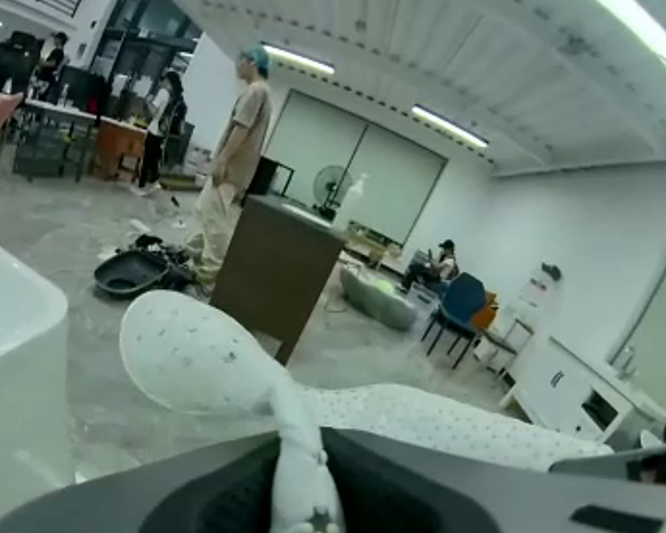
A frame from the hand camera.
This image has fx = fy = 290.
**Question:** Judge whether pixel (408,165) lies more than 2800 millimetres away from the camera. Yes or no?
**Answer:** yes

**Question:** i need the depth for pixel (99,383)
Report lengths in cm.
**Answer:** It's 82.2 centimetres away.

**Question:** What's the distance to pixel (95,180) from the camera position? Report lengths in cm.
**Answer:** I'd say 306.8 centimetres.

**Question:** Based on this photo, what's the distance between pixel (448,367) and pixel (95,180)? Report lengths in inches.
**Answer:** Around 184.8 inches.

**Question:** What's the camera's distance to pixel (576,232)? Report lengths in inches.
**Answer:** Close to 116.6 inches.

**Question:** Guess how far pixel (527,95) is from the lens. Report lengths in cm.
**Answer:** Roughly 283.5 centimetres.

